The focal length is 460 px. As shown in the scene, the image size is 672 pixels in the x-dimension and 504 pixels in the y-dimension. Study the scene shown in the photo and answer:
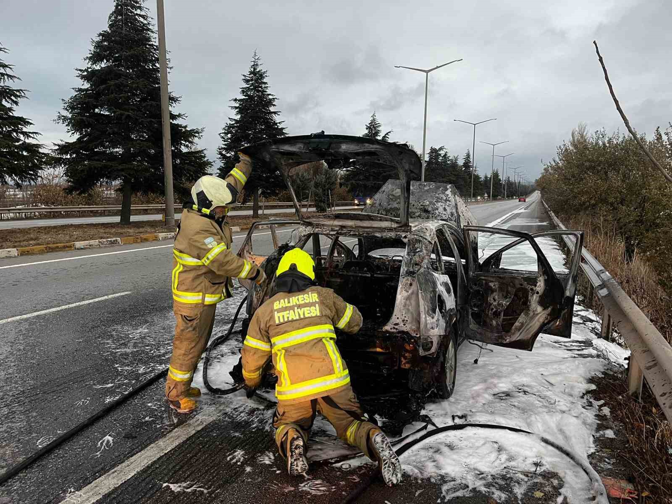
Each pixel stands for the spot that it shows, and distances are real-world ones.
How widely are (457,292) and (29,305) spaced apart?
18.2ft

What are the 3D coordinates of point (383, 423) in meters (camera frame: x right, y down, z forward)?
(0.34, 1.23, 3.27)

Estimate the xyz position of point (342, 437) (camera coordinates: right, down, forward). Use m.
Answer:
(0.04, 1.16, 2.87)

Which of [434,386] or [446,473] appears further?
[434,386]

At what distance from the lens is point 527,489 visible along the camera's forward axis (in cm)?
256

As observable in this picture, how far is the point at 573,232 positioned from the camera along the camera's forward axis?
4.43 metres

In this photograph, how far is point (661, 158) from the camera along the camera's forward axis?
1001cm

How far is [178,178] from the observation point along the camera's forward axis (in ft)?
57.8

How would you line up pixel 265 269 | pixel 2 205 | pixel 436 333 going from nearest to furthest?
pixel 436 333, pixel 265 269, pixel 2 205

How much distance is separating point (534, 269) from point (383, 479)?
23.7 ft

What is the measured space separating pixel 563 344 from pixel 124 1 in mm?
18120

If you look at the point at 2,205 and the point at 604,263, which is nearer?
the point at 604,263

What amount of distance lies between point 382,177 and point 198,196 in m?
2.23

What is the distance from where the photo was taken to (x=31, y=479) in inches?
102

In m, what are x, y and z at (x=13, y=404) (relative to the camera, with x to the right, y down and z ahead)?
(-2.42, 1.14, 3.44)

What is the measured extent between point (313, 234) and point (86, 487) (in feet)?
8.67

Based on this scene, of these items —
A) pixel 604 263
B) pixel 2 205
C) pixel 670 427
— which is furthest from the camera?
pixel 2 205

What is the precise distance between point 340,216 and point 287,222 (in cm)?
50

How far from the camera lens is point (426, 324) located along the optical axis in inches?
129

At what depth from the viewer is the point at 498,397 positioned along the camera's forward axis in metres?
3.70

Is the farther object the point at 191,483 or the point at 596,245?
the point at 596,245

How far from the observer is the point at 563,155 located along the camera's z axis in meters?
20.2

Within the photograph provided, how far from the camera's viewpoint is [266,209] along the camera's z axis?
38344 millimetres
